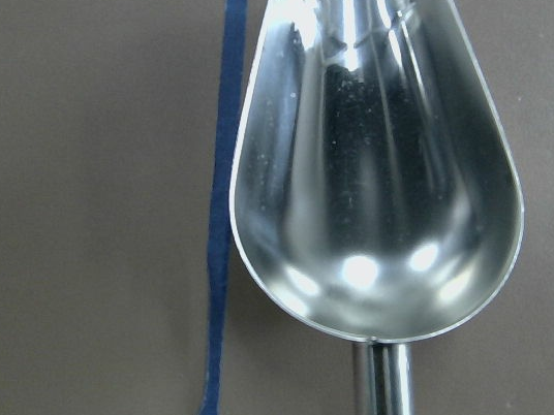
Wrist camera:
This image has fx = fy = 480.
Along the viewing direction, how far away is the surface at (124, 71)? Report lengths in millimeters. 212
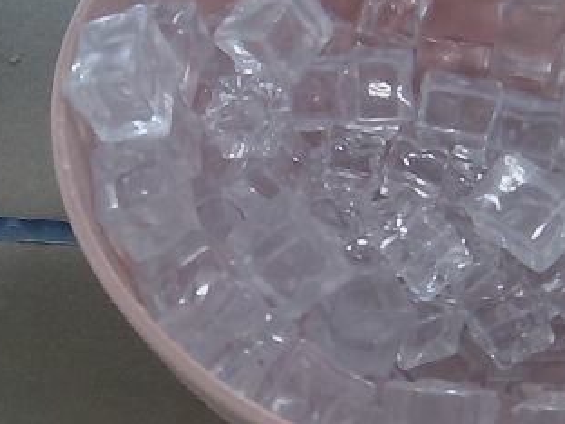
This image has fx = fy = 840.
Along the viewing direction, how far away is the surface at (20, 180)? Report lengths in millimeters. 305
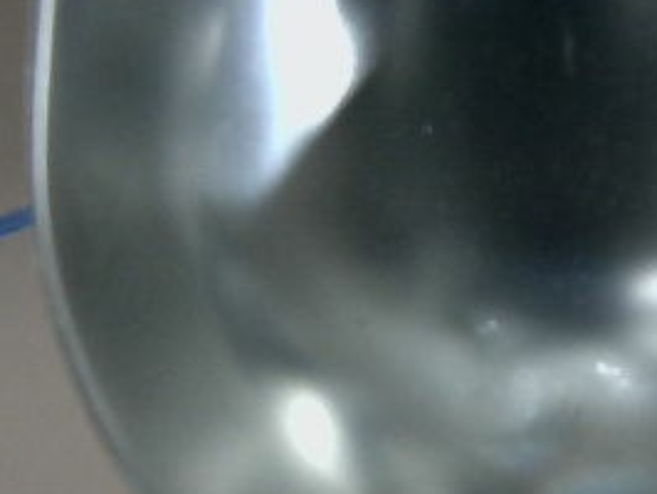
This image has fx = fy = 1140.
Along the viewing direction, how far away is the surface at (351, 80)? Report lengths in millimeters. 119
